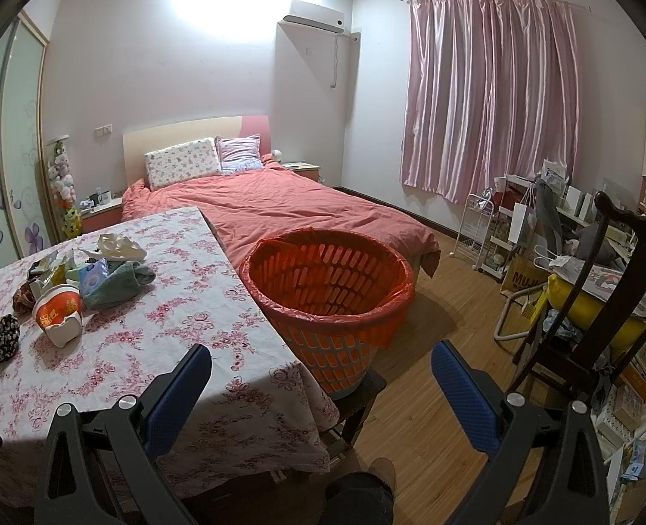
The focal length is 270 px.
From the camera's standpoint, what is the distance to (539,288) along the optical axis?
136.2cm

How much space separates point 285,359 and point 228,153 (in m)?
2.44

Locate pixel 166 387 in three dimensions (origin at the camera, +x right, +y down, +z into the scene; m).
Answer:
(-0.052, 0.041, 0.070)

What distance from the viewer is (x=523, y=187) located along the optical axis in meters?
1.49

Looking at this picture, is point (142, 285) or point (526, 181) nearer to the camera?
point (142, 285)

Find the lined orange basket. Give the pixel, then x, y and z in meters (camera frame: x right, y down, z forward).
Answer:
(327, 286), at (0.010, 0.052, 0.582)

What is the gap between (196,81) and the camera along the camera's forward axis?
1.88 m

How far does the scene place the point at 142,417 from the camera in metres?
0.06

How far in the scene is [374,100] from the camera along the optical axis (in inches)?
105.52

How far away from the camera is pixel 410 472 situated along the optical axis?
2.177ft

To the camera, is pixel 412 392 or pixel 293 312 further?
pixel 412 392

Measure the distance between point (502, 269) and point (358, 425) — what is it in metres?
1.76

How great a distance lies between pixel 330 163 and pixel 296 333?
10.597ft

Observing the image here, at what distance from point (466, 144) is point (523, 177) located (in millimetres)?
605

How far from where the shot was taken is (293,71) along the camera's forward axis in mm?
2399

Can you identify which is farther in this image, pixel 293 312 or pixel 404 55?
pixel 404 55

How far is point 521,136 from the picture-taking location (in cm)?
153.8

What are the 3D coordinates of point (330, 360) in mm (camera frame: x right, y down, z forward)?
(10, 137, 357)
